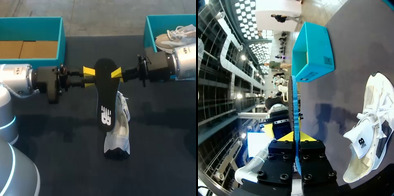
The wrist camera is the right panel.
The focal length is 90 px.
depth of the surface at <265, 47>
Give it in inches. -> Roughly 245.9in from the viewpoint.
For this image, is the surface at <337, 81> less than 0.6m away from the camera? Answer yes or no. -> yes
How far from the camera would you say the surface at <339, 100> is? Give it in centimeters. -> It's about 35.1cm away.
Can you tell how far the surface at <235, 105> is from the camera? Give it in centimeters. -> It's 530.0cm away.
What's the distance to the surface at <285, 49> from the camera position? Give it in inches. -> 248.2in from the camera.
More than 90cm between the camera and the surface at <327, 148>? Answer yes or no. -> no
